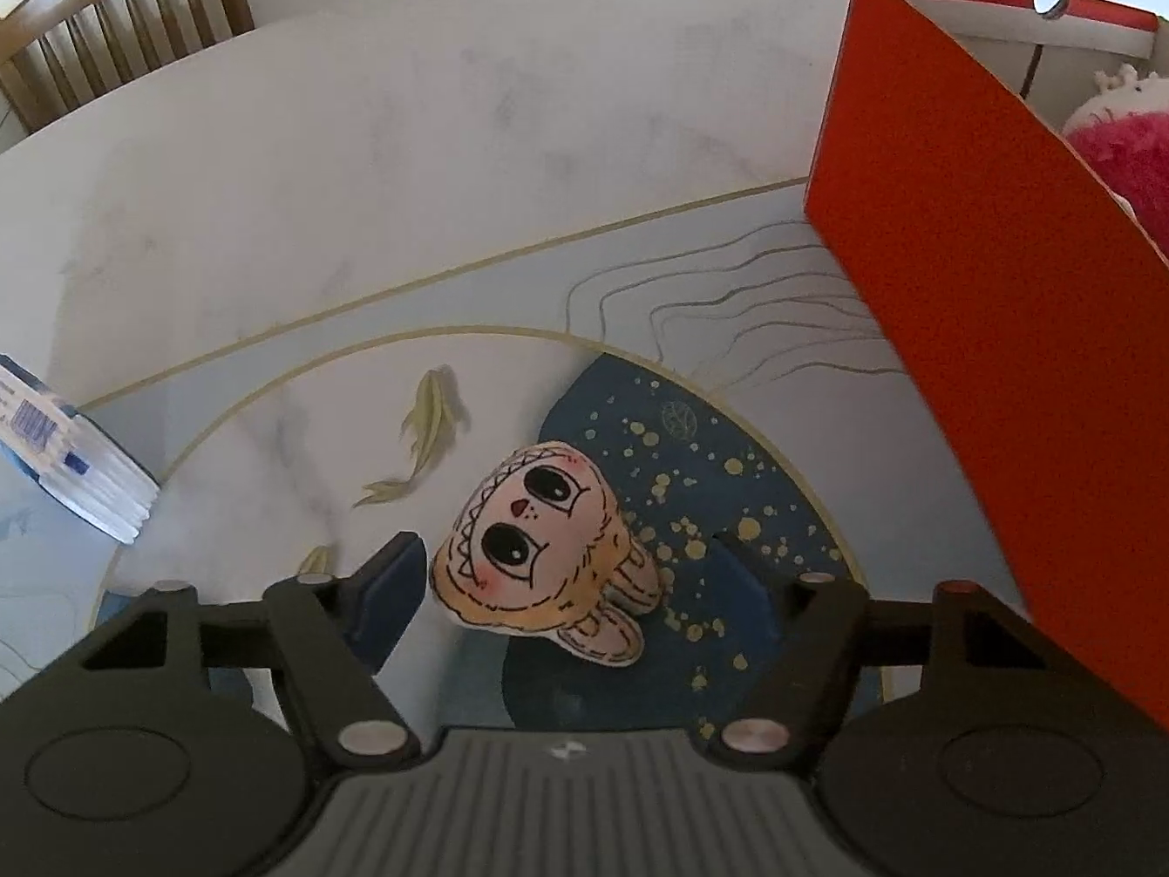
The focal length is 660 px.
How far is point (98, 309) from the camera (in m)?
0.243
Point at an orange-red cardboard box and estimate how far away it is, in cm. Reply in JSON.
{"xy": [1034, 295], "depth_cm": 12.8}
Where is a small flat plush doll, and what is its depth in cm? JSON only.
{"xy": [546, 550], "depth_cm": 14.6}
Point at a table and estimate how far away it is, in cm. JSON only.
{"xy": [363, 175], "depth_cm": 27.1}
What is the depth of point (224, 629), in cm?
8.3
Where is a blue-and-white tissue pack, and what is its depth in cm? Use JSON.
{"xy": [62, 449], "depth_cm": 14.6}
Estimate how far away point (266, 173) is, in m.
0.280
